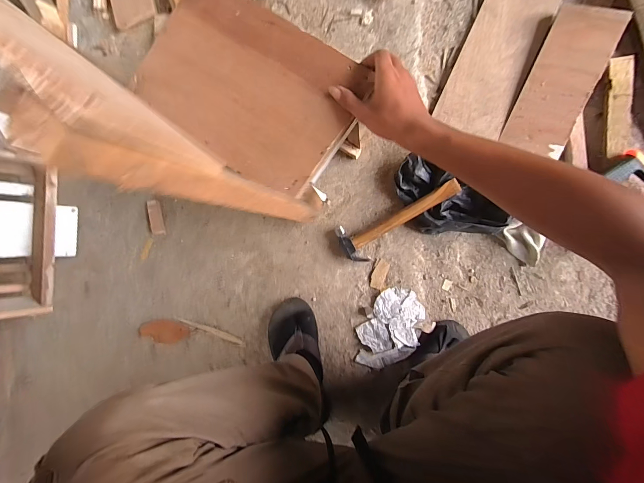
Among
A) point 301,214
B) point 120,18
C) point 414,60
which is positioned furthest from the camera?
point 120,18

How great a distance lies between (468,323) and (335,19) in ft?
2.258

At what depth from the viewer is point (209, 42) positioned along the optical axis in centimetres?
43.8

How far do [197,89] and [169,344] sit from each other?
572mm

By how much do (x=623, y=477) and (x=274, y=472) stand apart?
309 millimetres

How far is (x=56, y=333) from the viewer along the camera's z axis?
30.03 inches

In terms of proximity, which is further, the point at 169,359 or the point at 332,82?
the point at 169,359

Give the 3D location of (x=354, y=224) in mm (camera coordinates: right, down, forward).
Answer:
(69, -36, 634)

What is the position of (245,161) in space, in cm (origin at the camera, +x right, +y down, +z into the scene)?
(-11.2, -11.6, 43.5)

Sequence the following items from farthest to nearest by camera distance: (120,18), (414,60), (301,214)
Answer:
1. (120,18)
2. (414,60)
3. (301,214)

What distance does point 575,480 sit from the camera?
219 millimetres

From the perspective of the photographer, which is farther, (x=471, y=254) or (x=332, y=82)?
(x=471, y=254)

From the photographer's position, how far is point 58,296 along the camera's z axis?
0.742 meters

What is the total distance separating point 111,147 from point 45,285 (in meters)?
0.673

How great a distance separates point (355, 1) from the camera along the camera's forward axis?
0.621 m

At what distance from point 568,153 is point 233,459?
0.717m

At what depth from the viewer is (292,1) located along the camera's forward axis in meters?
0.642

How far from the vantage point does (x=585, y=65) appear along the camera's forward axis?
52.6 cm

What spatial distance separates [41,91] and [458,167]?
0.349 meters

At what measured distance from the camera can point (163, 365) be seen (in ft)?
2.348

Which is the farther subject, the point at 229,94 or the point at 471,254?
the point at 471,254

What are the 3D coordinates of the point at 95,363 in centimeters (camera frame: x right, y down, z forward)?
(-57.3, 30.8, 75.5)

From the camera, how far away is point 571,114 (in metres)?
0.534
